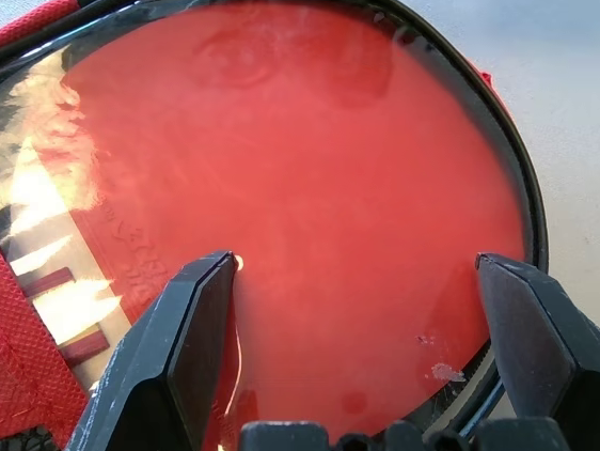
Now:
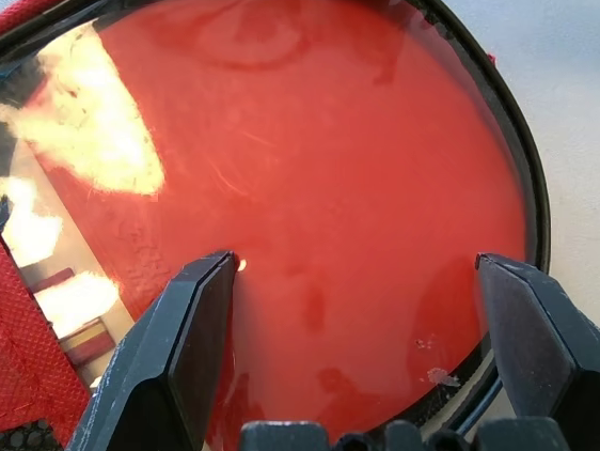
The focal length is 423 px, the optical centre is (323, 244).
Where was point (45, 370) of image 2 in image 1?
[40, 374]
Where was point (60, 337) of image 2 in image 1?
[59, 342]
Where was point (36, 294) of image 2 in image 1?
[33, 298]
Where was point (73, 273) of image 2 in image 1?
[71, 275]
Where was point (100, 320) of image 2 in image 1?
[97, 324]
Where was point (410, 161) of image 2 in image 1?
[408, 175]
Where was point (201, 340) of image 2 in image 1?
on the gripper
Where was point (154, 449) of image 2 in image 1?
on the gripper
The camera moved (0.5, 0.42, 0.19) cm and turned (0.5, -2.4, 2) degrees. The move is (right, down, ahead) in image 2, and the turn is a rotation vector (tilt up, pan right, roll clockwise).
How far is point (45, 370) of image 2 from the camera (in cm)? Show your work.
Same point in image 1: (40, 374)
Lens distortion: small
Corrected for the turn = (40, 374) rotated by (-0.5, 2.4, -2) degrees = (69, 384)
Parallax in x = 69 − 45 = 24 px
Pixels from centre = 69 − 323 = -254 px
Depth = (focal length × move right − pixels from centre × move ahead) ÷ parallax = (423 × 0.5 − (-254) × 0.19) ÷ 24 = (211.5 − (-48.26)) ÷ 24 = 259.76 ÷ 24 = 10.8 cm
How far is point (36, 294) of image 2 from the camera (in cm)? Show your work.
Same point in image 1: (33, 298)
Lens distortion: small
Corrected for the turn = (33, 298) rotated by (-0.5, 2.4, -2) degrees = (60, 310)
Parallax in x = 60 − 36 = 24 px
Pixels from centre = 60 − 323 = -263 px
Depth = (focal length × move right − pixels from centre × move ahead) ÷ parallax = (423 × 0.5 − (-263) × 0.19) ÷ 24 = (211.5 − (-49.97)) ÷ 24 = 261.47 ÷ 24 = 10.9 cm
